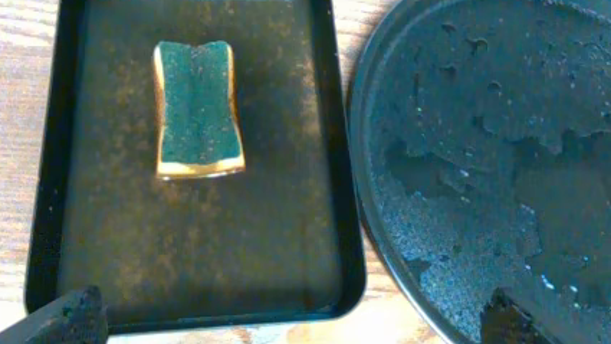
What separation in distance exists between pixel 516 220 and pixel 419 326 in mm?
109

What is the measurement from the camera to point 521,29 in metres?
0.41

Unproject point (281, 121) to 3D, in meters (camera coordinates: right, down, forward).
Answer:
(-0.018, -0.037, 0.336)

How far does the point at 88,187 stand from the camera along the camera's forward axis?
29.7 centimetres

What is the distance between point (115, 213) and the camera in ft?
0.97

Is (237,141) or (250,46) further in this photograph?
(250,46)

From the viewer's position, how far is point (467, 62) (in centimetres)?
38.5

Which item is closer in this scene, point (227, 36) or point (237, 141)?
point (237, 141)

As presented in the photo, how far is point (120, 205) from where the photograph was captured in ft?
0.98

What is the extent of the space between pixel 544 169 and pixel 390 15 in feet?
0.56

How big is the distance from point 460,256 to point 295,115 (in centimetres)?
15.3

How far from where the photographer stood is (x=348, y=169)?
30.4 centimetres

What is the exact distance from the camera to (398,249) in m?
0.32

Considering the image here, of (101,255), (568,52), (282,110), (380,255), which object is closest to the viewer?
(101,255)

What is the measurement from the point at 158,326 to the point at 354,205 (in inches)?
5.45

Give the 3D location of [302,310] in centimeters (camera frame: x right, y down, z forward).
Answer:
(-0.2, 8.6, 29.8)

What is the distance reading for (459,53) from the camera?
0.39 meters

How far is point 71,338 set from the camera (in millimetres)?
82

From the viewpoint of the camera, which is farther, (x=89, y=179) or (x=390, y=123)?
(x=390, y=123)

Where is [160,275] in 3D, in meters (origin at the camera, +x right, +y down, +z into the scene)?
(-0.090, 0.064, 0.290)

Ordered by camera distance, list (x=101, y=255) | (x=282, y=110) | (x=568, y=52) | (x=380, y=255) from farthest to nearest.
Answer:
(x=568, y=52) → (x=282, y=110) → (x=380, y=255) → (x=101, y=255)

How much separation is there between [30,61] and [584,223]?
42.4 centimetres

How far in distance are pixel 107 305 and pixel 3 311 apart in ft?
0.19
